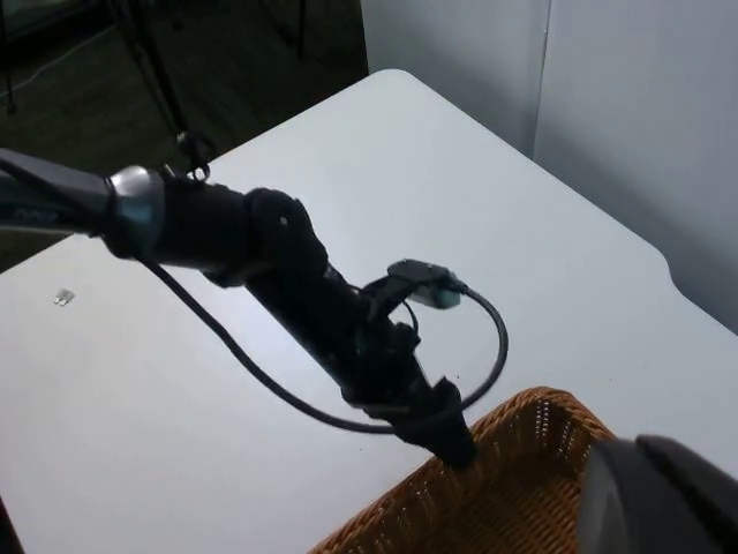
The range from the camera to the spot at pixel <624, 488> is 0.3 ft.
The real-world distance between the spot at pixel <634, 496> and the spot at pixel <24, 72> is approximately 9.1 ft.
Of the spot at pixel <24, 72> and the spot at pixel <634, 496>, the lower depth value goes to the spot at pixel <634, 496>.
